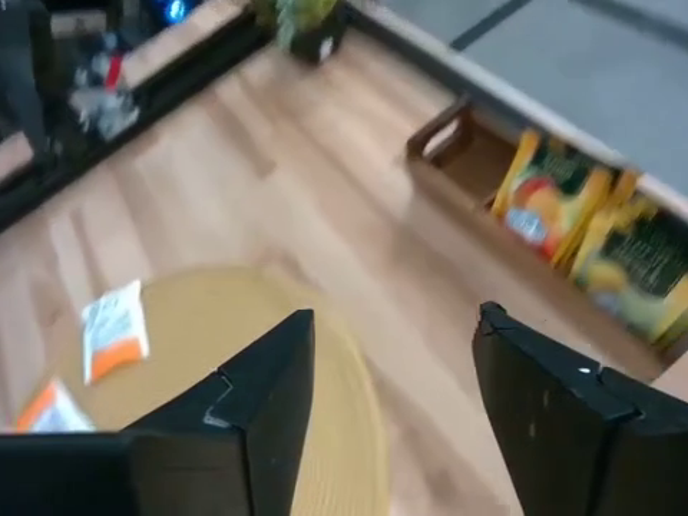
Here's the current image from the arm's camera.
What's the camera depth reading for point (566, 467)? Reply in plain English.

Estimated at 6.8cm.

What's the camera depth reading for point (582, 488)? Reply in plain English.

Estimated at 6.5cm.

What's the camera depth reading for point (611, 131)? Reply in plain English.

Estimated at 134.9cm.

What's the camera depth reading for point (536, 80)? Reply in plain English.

Estimated at 152.6cm.

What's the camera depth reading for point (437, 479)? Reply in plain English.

Estimated at 31.4cm.

